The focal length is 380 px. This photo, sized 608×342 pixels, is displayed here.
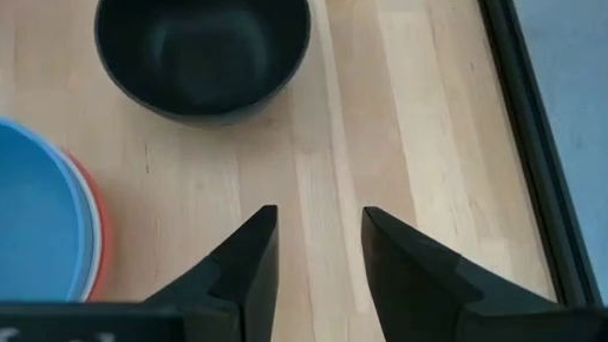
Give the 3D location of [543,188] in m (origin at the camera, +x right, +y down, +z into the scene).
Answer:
(0.199, 0.014, 0.330)

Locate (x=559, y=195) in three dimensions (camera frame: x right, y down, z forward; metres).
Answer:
(0.209, 0.020, 0.327)

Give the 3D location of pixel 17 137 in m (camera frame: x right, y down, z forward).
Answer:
(-0.164, -0.019, 0.203)

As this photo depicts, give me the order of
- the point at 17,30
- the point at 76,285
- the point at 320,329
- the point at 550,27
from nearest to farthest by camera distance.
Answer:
the point at 76,285, the point at 320,329, the point at 17,30, the point at 550,27

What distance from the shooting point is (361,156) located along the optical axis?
32.8cm

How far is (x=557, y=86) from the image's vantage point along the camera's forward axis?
136.9 cm

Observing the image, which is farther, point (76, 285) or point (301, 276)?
point (301, 276)

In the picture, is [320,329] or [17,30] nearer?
[320,329]

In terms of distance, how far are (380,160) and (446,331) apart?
0.270 m

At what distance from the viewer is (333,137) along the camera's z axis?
329mm

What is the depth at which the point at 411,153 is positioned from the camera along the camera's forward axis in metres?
0.334

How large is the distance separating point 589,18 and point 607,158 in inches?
21.40

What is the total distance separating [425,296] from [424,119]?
0.292 meters

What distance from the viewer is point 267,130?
323 millimetres

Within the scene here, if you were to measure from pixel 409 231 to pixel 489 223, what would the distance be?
0.271m

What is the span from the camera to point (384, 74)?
0.349 m

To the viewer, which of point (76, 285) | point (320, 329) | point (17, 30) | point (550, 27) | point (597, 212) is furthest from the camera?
point (550, 27)

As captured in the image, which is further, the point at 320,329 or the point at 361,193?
the point at 361,193

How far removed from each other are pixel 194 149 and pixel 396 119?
17.6 centimetres

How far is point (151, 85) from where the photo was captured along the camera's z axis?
28.3 centimetres

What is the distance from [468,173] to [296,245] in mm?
160

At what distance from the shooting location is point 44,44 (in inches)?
12.48

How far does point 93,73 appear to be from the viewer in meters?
0.317
